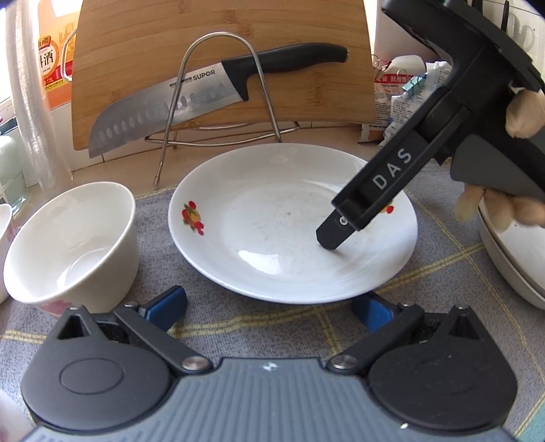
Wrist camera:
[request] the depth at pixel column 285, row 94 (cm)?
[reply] Looks like 23.4 cm.
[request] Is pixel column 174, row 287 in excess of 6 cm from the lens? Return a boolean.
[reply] true
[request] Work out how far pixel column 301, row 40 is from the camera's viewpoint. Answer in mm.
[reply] Pixel column 301, row 40 sits about 214 mm away.
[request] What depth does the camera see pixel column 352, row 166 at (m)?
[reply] Depth: 0.217 m.
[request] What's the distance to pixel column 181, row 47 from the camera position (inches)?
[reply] 7.8 in.
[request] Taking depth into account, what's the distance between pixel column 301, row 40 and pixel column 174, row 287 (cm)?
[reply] Estimated: 26.2 cm.
